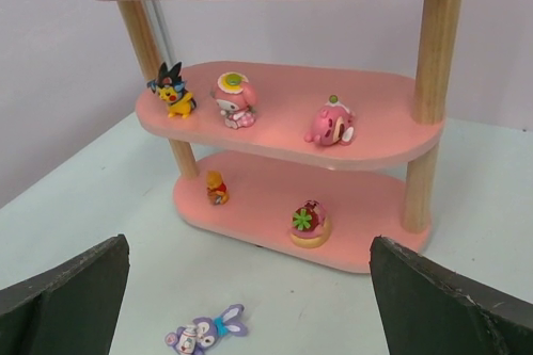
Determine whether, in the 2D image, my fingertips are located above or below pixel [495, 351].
above

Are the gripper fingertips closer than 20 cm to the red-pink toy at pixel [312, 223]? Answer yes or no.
no

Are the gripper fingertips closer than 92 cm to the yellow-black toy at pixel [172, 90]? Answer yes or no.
yes

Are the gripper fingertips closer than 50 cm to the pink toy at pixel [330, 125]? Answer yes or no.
yes

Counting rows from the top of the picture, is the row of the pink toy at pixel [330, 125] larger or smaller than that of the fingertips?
smaller

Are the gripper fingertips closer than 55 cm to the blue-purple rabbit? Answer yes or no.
yes

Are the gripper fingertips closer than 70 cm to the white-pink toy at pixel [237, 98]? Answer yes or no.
yes

